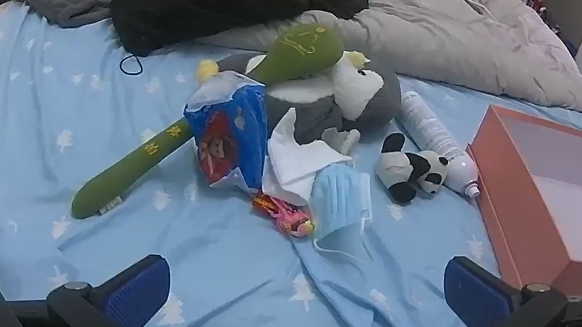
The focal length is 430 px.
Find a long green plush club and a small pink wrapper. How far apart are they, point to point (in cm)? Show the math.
Long green plush club: pixel (171, 139), depth ≈ 50.7 cm
Small pink wrapper: pixel (288, 216), depth ≈ 49.9 cm
Difference in the image plane ≈ 17.1 cm
Depth difference = 50.7 − 49.9 = 0.8 cm
Straight-line distance = √(difference in the image plane² + depth difference²) = √(17.1² + 0.8²) = 17.1 cm
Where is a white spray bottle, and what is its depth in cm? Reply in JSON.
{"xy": [435, 139], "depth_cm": 67.1}
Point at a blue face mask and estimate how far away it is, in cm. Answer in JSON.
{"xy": [341, 205], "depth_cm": 48.3}
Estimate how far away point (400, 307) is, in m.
0.45
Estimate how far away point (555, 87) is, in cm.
102.1
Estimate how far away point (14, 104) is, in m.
0.56
